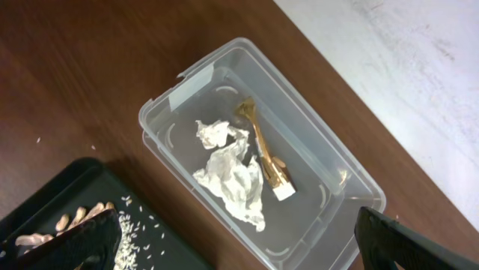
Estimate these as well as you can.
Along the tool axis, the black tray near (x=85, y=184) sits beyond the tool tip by 19.9 centimeters.
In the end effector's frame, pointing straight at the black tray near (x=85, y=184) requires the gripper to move down.
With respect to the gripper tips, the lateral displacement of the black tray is 21.5 centimeters left.
